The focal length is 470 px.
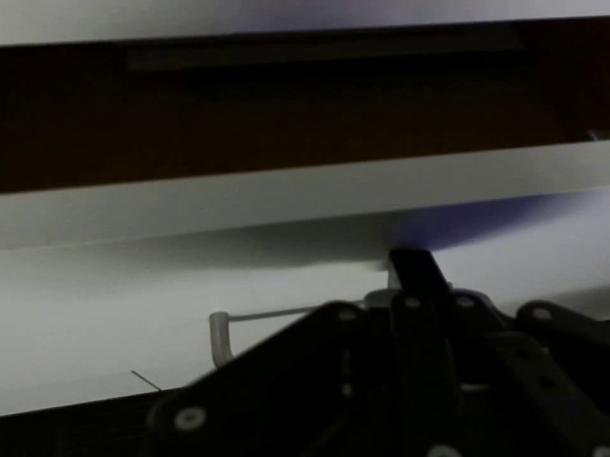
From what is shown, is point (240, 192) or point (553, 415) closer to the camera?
point (553, 415)

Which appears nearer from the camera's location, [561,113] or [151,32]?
[151,32]

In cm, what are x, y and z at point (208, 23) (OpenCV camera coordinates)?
(-3.1, -6.7, 15.3)

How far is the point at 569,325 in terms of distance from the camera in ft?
0.366

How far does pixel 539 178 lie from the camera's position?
0.456 ft

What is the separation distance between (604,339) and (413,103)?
188 millimetres

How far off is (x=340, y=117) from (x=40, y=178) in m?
0.157

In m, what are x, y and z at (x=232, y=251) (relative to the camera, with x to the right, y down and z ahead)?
(-0.022, 0.007, 0.146)

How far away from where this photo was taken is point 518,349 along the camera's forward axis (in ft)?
0.317

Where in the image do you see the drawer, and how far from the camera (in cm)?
(321, 193), 13.6 cm

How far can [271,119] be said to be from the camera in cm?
25.6

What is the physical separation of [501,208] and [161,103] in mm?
191

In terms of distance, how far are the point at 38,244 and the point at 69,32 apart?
69 mm

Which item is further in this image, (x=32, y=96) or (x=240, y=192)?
(x=32, y=96)

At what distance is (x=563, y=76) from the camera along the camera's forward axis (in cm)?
26.2

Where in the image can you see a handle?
(220, 336)

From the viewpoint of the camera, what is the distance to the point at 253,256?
0.493 feet

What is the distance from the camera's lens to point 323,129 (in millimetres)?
255

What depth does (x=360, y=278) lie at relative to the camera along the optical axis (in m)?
0.178
